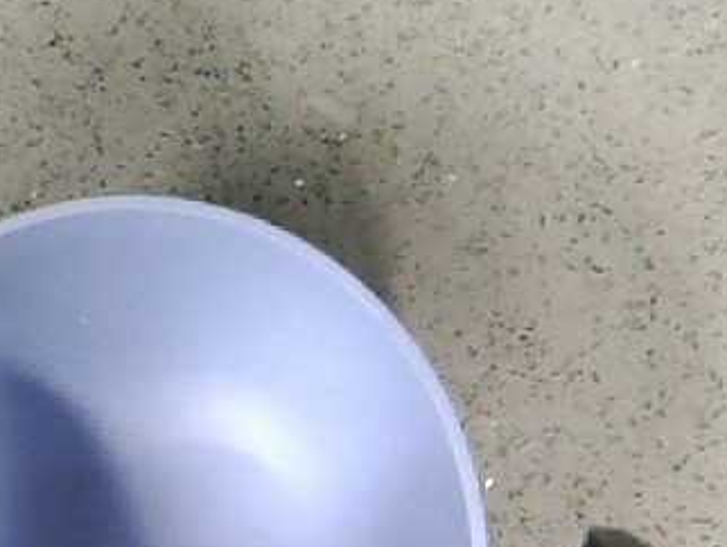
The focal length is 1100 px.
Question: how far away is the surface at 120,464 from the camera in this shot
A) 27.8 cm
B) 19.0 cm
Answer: A)

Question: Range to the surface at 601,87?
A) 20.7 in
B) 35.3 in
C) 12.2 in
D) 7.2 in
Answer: C)

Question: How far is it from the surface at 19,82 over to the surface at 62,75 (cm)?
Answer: 1.3 cm

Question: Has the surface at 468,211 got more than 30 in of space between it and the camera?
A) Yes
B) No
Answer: B)

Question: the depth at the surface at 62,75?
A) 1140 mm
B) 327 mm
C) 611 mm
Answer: B)

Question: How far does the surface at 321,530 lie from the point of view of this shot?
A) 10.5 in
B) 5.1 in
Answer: A)

